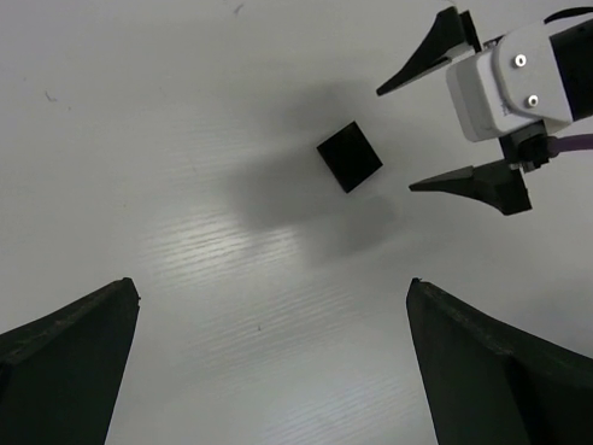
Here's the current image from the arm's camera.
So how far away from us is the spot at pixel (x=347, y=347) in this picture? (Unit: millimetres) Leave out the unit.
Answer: 389
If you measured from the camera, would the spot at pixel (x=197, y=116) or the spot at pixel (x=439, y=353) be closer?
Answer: spot at pixel (x=439, y=353)
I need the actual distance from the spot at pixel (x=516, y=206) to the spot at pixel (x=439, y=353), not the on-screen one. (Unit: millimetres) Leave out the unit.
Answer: 203
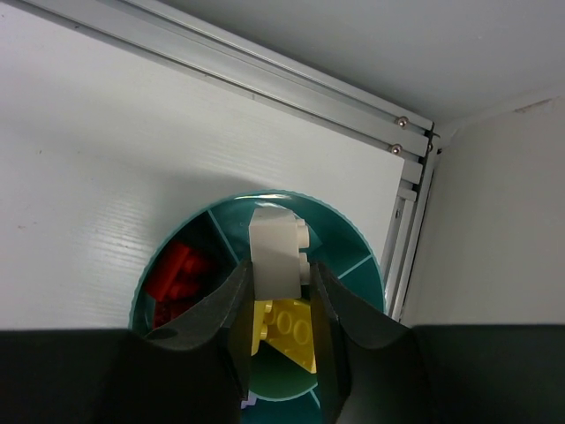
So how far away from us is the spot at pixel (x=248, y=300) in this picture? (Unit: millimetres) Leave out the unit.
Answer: 109
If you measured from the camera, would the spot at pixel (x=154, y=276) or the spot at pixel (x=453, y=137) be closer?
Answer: spot at pixel (x=154, y=276)
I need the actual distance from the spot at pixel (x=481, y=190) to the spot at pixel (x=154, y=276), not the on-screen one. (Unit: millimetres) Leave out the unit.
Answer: 290
